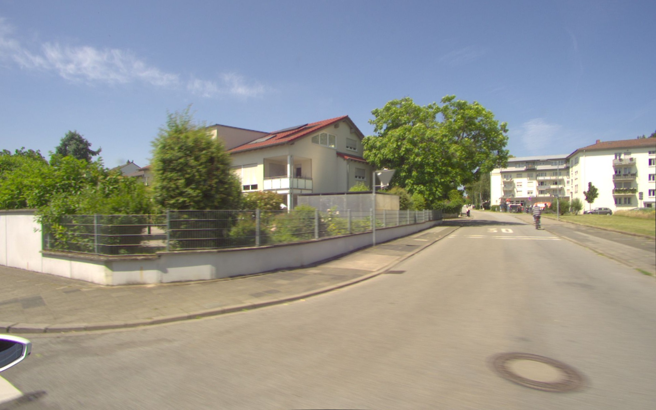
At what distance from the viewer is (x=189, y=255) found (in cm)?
719

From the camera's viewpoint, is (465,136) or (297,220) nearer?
(297,220)

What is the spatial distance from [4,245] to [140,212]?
5.61 metres

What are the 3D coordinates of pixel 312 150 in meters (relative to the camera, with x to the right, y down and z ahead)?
(-1.37, -4.97, 28.41)

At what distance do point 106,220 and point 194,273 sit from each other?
7.64 ft

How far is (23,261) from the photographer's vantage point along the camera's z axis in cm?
903

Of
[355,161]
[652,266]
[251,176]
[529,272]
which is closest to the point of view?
[529,272]

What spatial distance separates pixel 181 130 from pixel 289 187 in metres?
18.4

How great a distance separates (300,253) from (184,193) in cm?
332

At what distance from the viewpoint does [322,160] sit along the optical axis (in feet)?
96.8

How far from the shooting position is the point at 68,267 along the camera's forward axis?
7728 millimetres

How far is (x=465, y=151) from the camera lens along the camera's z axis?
27812 millimetres

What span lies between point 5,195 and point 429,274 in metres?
12.3

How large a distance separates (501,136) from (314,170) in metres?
16.8

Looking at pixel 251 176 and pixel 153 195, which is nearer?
pixel 153 195

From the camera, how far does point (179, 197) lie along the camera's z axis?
734 centimetres

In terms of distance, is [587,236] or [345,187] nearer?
[587,236]

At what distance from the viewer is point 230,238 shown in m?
9.29

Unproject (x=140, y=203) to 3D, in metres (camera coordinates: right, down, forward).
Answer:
(-4.28, -0.17, 7.64)

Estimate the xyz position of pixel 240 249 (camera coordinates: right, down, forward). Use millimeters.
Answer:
(-1997, 831, 7632)

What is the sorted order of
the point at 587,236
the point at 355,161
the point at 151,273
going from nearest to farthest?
the point at 151,273 < the point at 587,236 < the point at 355,161

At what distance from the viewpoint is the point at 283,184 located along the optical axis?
26.6 m

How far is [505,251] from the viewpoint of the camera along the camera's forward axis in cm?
1201
